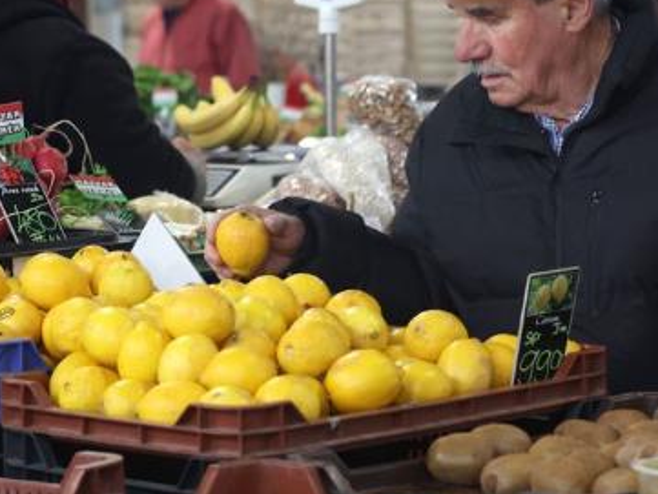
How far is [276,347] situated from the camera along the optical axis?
2.94 meters

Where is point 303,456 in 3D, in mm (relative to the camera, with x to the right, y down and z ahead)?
(-32, 260, 2549)

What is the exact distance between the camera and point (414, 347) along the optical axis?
121 inches

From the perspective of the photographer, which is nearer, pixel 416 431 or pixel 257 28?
pixel 416 431

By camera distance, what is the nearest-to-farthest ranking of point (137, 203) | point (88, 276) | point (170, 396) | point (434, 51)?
1. point (170, 396)
2. point (88, 276)
3. point (137, 203)
4. point (434, 51)

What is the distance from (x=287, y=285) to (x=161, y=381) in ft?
1.41

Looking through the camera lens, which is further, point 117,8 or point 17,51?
point 117,8

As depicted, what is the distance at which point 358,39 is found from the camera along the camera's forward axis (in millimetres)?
11277

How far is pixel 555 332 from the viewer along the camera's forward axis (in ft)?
9.82

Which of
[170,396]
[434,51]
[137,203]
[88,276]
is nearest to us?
[170,396]

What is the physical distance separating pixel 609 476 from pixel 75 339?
0.91 meters

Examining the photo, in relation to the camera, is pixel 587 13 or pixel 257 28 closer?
pixel 587 13

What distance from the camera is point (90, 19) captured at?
43.1 feet

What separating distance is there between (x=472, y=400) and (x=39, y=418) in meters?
0.60

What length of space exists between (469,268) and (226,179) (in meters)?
2.28

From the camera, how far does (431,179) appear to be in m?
3.86

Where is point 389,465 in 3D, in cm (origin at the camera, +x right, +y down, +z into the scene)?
(8, 29, 276)

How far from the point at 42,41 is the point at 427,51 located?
6.09 metres

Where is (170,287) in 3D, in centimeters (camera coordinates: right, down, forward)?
(-26, 7, 334)

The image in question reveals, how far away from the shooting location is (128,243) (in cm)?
399

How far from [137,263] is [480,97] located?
2.81 ft

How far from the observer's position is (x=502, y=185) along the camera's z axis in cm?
374

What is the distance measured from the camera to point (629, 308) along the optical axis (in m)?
3.59
